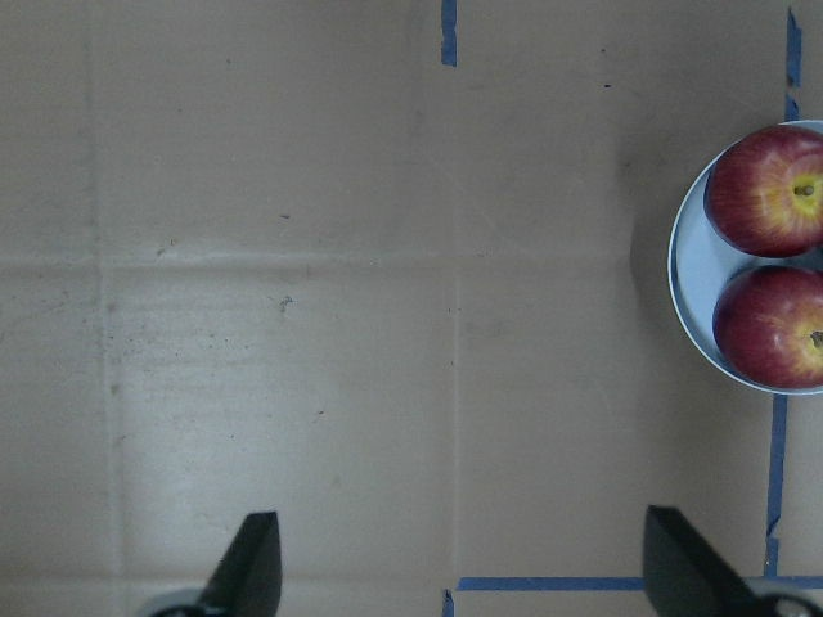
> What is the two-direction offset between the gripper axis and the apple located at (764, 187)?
0.189 metres right and 0.111 metres up to line up with the apple located at (764, 187).
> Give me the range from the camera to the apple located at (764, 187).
That's 0.341 metres.
